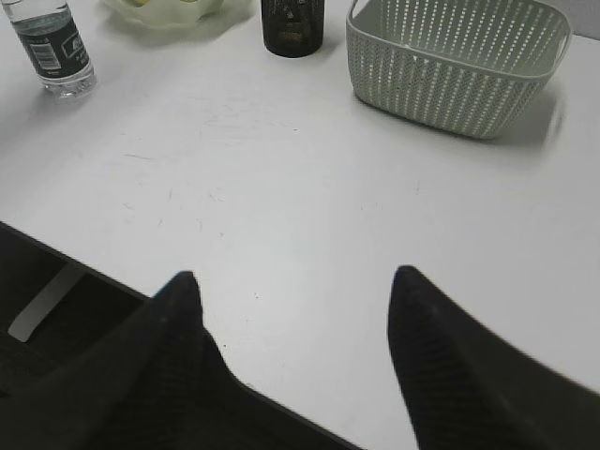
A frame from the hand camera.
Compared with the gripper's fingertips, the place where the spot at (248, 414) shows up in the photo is lower.
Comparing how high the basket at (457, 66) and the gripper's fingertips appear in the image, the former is higher.
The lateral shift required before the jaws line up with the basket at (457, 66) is 15.0 centimetres to the right.
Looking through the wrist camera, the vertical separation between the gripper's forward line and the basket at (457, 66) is 1.7 centimetres up.
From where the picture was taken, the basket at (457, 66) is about 41.5 centimetres away.
